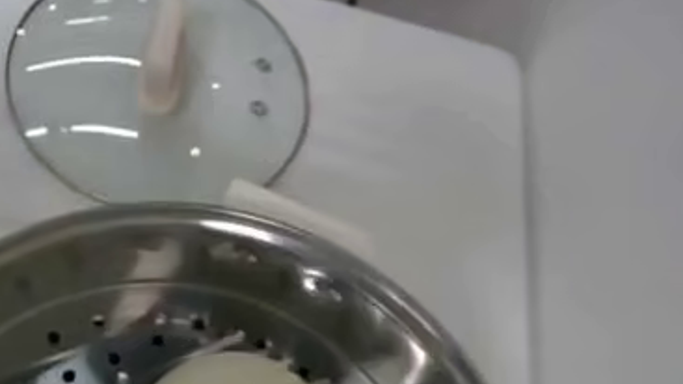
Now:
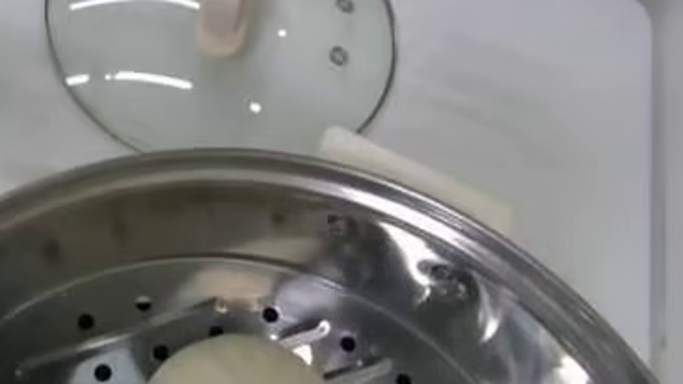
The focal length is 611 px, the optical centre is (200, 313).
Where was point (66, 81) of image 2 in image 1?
[25, 134]
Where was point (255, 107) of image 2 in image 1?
[195, 151]
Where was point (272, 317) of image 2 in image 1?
[201, 326]
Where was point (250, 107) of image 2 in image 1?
[190, 151]
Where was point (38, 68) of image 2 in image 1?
[0, 124]
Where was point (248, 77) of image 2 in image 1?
[184, 128]
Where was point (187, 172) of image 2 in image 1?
[123, 220]
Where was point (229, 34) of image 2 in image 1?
[165, 94]
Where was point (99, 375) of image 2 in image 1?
[66, 378]
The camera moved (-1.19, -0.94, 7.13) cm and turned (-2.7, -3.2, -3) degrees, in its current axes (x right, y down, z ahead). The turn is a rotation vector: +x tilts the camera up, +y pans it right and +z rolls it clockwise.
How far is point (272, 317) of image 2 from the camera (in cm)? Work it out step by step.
Match in image 1: (201, 326)
Lens distortion: small
With the camera's turn undone = (201, 326) rotated by (2.7, 3.2, 3) degrees = (235, 298)
Disparity in x = 235 - 272 = -37 px
Pixels from centre = 235 - 200 = 35 px
Depth = (focal length · move right - pixels from centre · move ahead) / disparity = (611 · (-1.19) - 35 · 7.13) / (-37) = (-727.09 - 249.55) / (-37) = -976.64 / (-37) = 26.4 cm
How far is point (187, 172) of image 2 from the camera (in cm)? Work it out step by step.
Match in image 1: (123, 220)
Lens distortion: small
With the camera's turn undone = (123, 220) rotated by (2.7, 3.2, 3) degrees = (163, 188)
Disparity in x = 163 - 187 = -24 px
Pixels from centre = 163 - 200 = -37 px
Depth = (focal length · move right - pixels from centre · move ahead) / disparity = (611 · (-1.19) - (-37) · 7.13) / (-24) = (-727.09 - (-263.81)) / (-24) = -463.28 / (-24) = 19.3 cm
